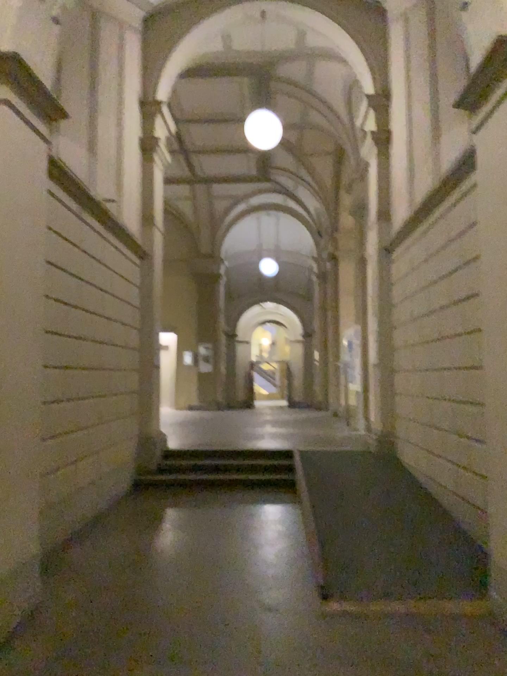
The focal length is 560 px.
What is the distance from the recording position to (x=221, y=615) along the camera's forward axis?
10.7 ft

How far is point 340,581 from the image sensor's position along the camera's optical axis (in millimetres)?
3703

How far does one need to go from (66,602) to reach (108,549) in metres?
1.01

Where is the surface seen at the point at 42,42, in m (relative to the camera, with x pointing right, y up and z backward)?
(-1.24, 1.71, -3.34)

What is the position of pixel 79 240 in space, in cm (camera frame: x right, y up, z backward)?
(-151, 79, -492)

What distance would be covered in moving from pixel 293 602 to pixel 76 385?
2.53m

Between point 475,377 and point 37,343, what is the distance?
128 inches

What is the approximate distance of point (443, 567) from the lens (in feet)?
12.7

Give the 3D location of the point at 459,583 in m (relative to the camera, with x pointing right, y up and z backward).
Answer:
(1.33, -1.62, -3.62)

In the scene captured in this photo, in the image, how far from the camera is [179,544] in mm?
4539

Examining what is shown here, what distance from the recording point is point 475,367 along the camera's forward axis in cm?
450

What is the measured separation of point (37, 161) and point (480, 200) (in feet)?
8.67

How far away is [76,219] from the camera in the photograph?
16.0 feet

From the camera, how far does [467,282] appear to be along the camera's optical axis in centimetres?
452

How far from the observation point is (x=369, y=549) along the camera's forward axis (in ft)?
13.8

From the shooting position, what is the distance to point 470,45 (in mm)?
3486

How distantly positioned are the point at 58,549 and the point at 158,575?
100 cm
